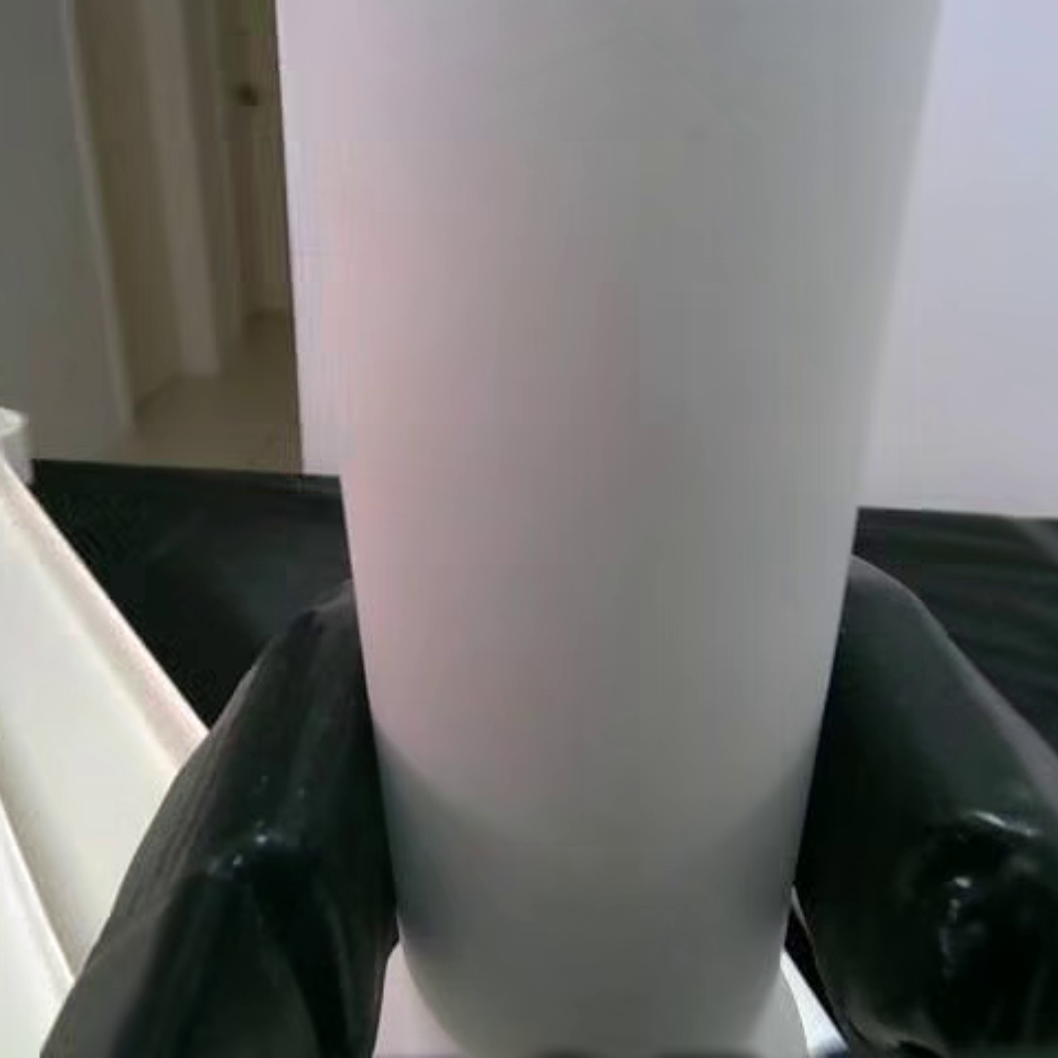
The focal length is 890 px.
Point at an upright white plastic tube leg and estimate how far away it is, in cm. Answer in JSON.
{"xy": [598, 444], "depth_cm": 5.3}
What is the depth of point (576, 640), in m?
0.06
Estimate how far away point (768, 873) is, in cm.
6.7
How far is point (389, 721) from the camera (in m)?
0.07
